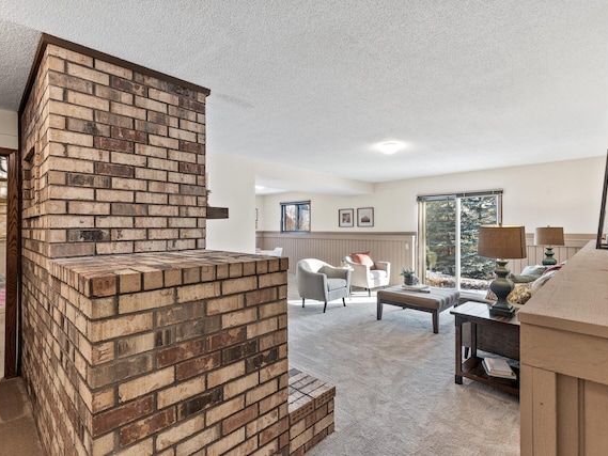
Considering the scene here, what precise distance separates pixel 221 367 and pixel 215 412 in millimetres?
177

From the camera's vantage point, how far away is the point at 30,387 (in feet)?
7.89

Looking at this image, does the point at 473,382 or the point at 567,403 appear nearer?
the point at 567,403

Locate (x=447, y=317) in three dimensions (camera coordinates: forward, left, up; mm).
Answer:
(4579, -2027, -1267)

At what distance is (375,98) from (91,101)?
1906mm

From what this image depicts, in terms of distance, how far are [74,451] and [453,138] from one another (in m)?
3.97

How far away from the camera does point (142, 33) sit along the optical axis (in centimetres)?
172

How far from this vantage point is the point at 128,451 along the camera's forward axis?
114 centimetres

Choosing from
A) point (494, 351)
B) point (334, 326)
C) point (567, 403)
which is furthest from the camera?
point (334, 326)

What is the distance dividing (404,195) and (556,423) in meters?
6.48

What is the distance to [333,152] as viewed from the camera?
4.41 meters

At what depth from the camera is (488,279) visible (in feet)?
19.0

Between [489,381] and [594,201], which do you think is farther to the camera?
[594,201]

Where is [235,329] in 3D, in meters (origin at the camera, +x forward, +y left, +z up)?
(1.42, 0.29, -0.43)

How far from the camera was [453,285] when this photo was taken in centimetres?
612

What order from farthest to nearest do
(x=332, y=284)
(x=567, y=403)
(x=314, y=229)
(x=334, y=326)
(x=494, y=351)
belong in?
1. (x=314, y=229)
2. (x=332, y=284)
3. (x=334, y=326)
4. (x=494, y=351)
5. (x=567, y=403)

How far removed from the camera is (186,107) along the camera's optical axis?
2.24m

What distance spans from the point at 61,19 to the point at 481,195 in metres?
5.92

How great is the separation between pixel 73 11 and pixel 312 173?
4.43m

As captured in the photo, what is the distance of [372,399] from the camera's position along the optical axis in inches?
95.2

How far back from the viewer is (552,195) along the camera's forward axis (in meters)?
4.93

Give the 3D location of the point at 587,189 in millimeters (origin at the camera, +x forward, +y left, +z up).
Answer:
(4638, -4117, 559)

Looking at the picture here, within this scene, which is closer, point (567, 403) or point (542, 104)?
point (567, 403)
